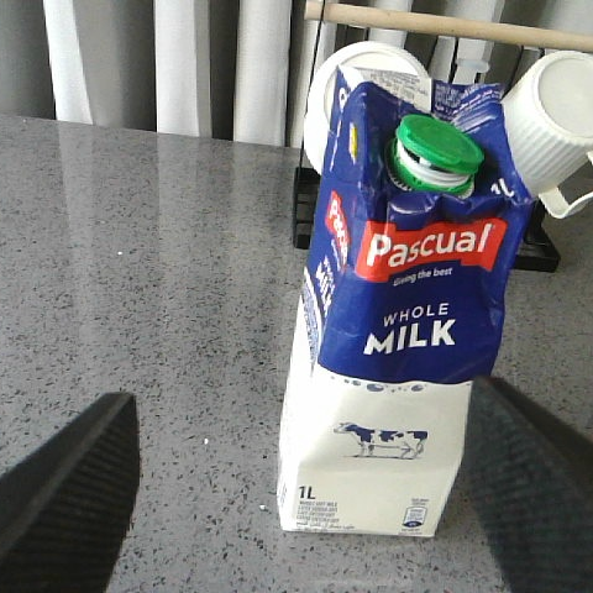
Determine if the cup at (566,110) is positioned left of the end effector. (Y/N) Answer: N
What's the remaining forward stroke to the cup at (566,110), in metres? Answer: 0.330
